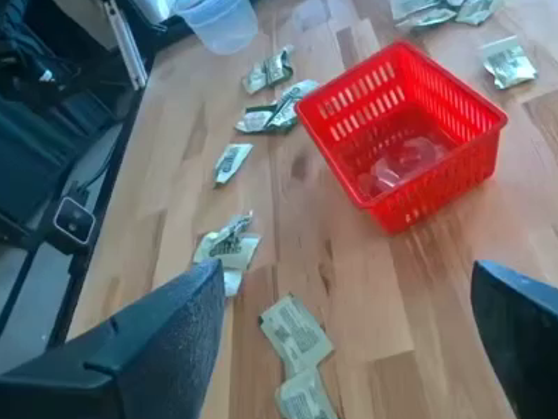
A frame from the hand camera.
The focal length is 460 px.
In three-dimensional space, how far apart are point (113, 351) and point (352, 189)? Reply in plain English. A string stretched from point (113, 351) to point (352, 189) would measure 25.8 centimetres.
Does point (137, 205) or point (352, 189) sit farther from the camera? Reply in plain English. In this photo, of point (137, 205) and point (352, 189), the more distant one is point (137, 205).
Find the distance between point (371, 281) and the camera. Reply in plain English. In camera coordinates, point (371, 281) has a depth of 32.6 centimetres.
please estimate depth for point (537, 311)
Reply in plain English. Seen from the camera, point (537, 311) lies at a depth of 7.7 centimetres.
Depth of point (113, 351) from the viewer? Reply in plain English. The distance between the lens and point (113, 351) is 6.6 centimetres.
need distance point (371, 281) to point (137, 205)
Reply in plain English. The distance separating point (371, 281) and point (137, 205) is roughly 31.7 centimetres.
